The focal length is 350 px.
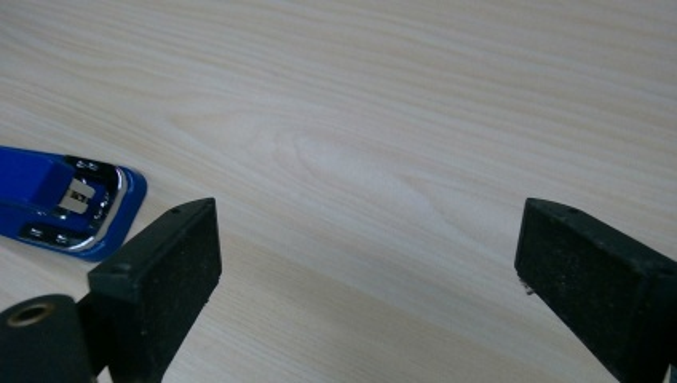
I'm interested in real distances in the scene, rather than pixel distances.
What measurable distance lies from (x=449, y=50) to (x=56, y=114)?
0.918 ft

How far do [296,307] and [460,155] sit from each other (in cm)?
12.7

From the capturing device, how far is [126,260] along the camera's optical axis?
66 mm

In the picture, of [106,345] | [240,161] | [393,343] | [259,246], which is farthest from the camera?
[240,161]

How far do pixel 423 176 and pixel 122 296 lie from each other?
16.9 cm

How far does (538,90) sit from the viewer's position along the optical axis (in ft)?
0.714

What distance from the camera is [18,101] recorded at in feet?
0.831

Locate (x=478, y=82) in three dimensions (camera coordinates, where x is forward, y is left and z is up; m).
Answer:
(0.224, -0.091, 0.071)

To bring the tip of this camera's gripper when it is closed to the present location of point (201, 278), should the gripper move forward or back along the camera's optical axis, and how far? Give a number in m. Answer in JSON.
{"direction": "back", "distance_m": 0.027}

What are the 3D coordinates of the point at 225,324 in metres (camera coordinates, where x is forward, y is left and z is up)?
(0.180, 0.058, -0.070)

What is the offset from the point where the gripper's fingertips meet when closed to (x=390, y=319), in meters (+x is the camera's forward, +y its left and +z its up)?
(0.062, -0.018, -0.059)

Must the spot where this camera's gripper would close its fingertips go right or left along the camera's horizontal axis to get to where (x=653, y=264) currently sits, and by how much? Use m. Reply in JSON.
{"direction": "right", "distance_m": 0.050}

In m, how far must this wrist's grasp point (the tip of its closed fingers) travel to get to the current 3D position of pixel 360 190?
0.090

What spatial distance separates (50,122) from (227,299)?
0.188 metres

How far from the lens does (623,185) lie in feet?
0.625

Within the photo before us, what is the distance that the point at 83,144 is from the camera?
23.3 cm

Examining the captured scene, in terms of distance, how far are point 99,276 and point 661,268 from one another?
0.334 feet

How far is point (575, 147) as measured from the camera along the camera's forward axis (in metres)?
0.201

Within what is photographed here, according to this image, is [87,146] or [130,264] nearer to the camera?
[130,264]

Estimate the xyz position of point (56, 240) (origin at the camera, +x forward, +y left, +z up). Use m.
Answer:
(0.190, 0.155, -0.027)

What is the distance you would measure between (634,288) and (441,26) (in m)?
0.226

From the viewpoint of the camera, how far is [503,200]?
0.634 feet

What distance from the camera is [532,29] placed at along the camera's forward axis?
0.237m

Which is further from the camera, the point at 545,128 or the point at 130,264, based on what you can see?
the point at 545,128

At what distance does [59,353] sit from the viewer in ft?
0.169

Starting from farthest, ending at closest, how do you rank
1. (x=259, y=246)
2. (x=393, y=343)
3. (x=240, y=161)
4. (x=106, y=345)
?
(x=240, y=161) > (x=259, y=246) > (x=393, y=343) > (x=106, y=345)

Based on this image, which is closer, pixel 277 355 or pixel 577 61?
pixel 277 355
